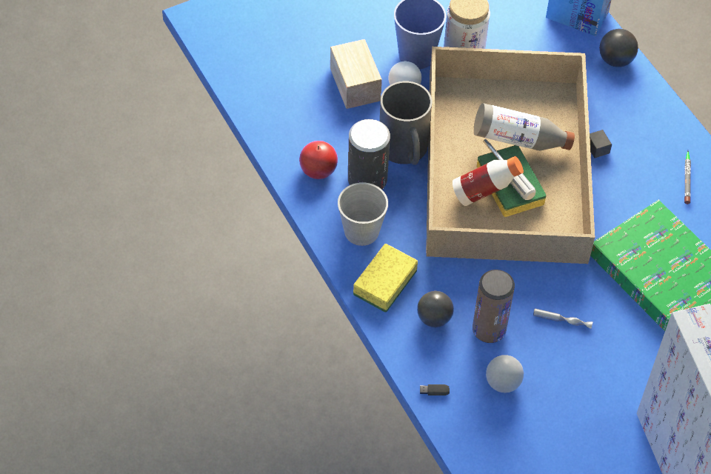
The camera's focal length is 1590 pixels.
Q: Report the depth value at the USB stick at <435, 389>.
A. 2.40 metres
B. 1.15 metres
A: A
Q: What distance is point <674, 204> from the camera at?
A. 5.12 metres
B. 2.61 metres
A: B
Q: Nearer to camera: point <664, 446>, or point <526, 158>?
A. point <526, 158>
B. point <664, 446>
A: B
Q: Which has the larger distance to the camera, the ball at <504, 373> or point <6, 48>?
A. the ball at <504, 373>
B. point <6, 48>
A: B
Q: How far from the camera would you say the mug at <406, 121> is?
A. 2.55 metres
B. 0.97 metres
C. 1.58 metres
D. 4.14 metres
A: A
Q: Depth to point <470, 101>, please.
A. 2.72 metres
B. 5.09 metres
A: A
